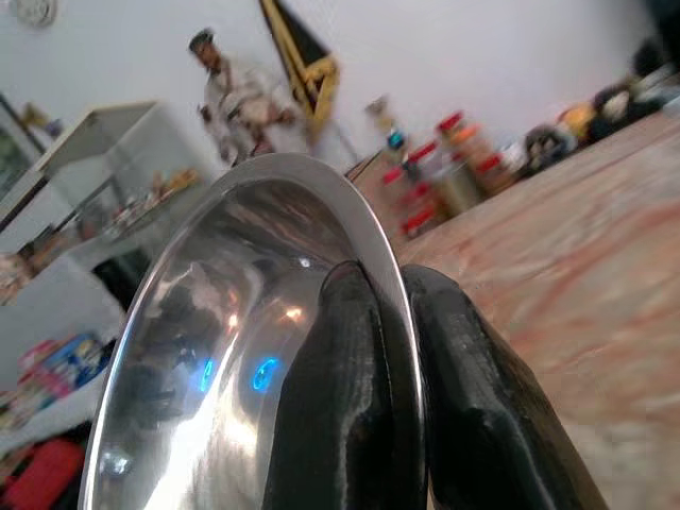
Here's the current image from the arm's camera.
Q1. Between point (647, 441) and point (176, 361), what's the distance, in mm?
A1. 278

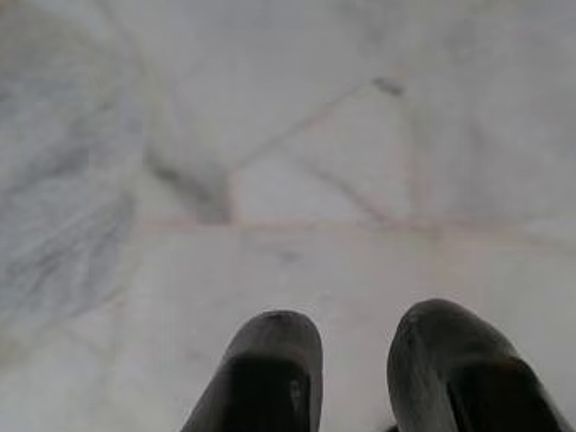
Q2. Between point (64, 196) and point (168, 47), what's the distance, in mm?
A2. 215

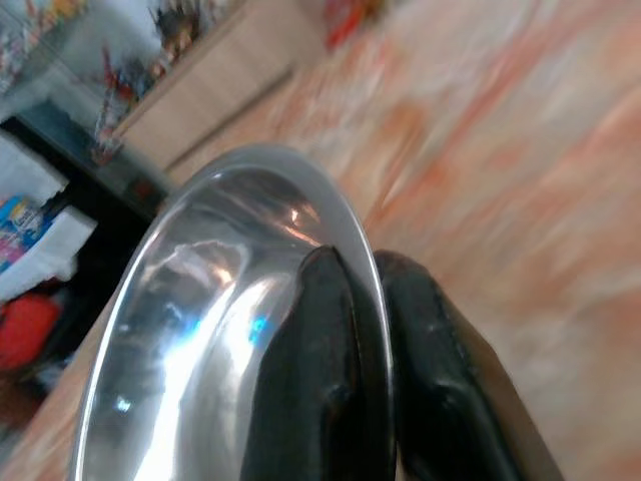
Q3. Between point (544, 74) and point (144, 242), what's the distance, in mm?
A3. 284

